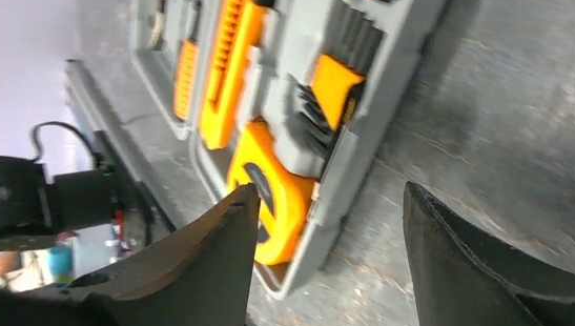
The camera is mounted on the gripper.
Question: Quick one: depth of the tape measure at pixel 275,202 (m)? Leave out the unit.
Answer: 0.208

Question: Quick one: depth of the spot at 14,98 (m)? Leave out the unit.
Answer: 0.726

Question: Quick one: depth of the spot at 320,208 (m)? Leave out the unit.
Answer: 0.187

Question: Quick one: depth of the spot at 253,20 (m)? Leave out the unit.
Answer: 0.216

